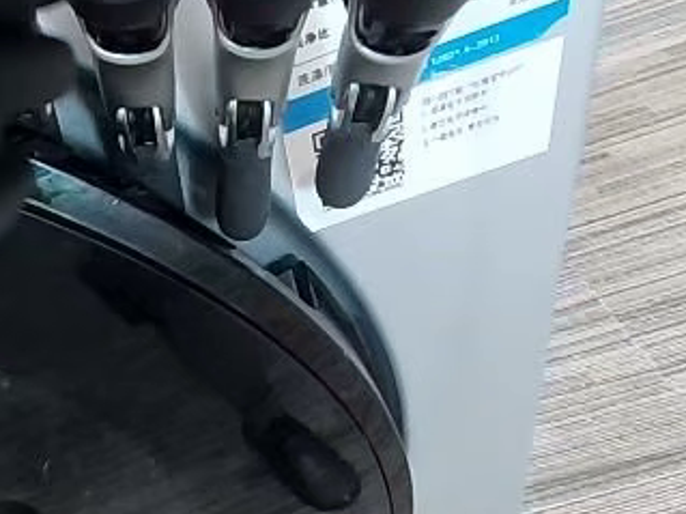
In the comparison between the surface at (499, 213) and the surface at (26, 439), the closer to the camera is the surface at (26, 439).
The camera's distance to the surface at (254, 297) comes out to 6 inches.
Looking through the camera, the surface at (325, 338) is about 7 inches away.
